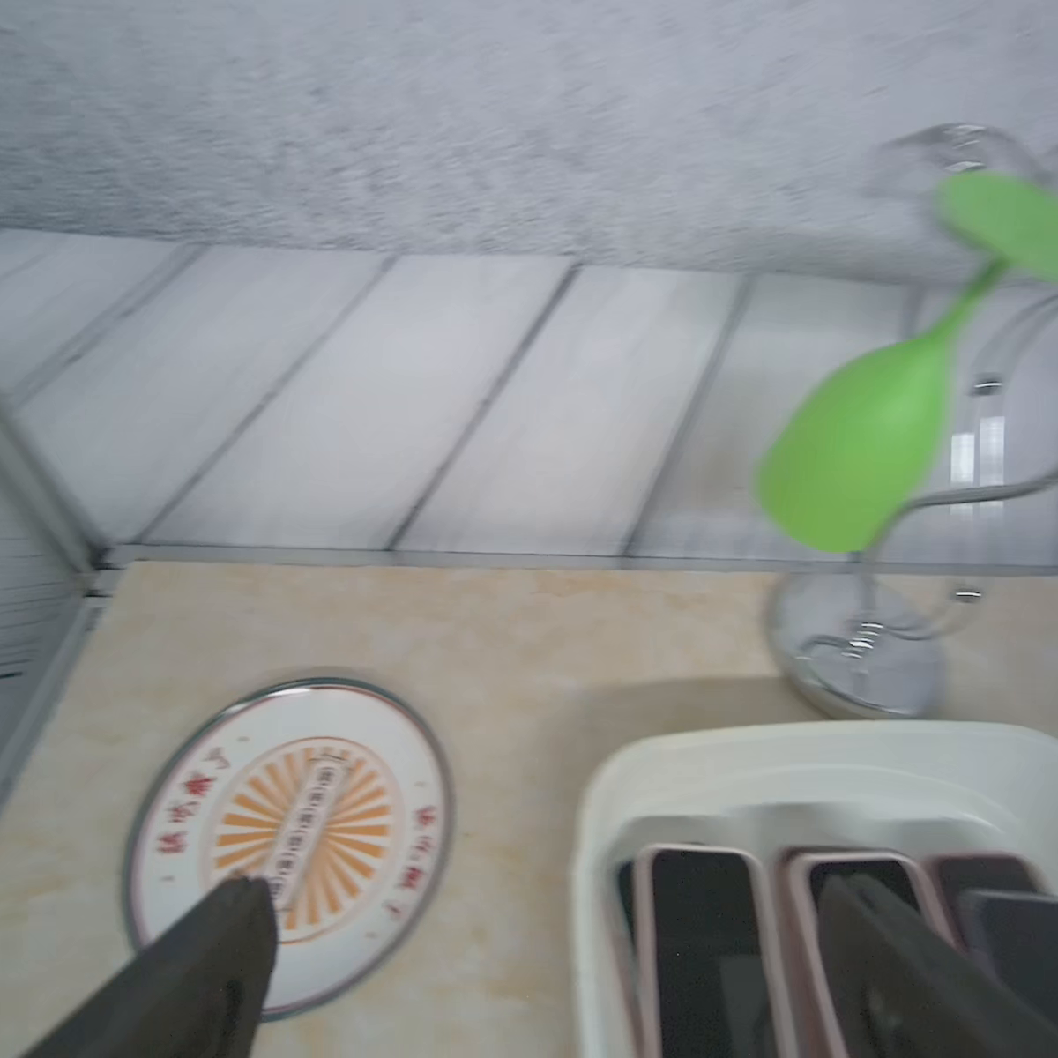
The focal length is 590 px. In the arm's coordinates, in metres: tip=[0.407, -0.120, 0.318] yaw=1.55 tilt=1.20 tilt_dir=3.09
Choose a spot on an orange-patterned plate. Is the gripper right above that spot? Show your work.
Orange-patterned plate: pixel (293, 823)
Where the gripper would land: (473, 1046)
Error right in the image ≈ -0.116 m
Error up in the image ≈ 0.099 m
Image right, in the arm's axes = (cos(yaw), sin(yaw)) = (cos(1.55), sin(1.55)) = (0.021, 1.000)
Image up, in the arm's axes = (-sin(yaw), cos(yaw)) = (-1.000, 0.021)
Move = error right · image right + error up · image up = -0.116 · (0.021, 1.000) + 0.099 · (-1.000, 0.021) = (-0.101, -0.114) m
New position = tip + move = (0.407, -0.120) + (-0.101, -0.114) = (0.306, -0.234) m
Length of the move = √((-0.101)² + (-0.114)²) = 0.152 m
Lined up (within 0.02 m)? 0.152 ≥ 0.02, so no
